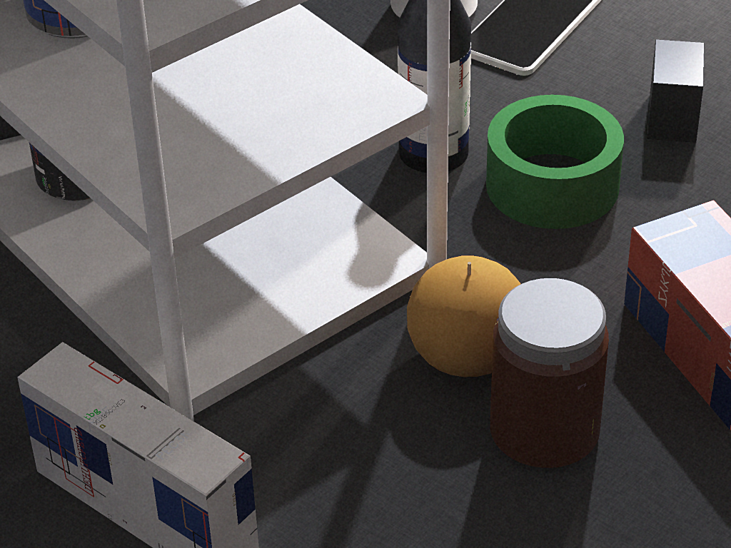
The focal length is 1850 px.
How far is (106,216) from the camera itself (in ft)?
4.505

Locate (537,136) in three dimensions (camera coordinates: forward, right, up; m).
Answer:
(1.427, 0.132, 0.106)

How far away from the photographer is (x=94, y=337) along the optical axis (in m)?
1.300

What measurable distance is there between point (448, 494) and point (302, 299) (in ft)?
0.641

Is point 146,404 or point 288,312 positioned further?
point 288,312

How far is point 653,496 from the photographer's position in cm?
118.3

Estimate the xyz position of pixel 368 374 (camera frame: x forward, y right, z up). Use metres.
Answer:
(1.268, 0.002, -0.069)

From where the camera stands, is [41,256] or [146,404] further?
[41,256]

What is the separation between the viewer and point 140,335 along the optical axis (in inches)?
50.36

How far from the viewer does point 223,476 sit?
108.4 cm

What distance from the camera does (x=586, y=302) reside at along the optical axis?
115.6 cm

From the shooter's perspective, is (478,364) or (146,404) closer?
(146,404)

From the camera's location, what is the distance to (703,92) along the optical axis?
1.495 metres

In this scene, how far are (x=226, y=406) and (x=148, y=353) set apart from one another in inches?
2.65

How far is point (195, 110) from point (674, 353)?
1.194ft

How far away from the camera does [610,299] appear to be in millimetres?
1318

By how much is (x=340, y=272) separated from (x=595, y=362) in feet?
0.802

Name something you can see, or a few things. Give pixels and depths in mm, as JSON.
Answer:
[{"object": "jar", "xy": [548, 372], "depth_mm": 1138}, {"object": "block", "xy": [676, 90], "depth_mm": 1416}]
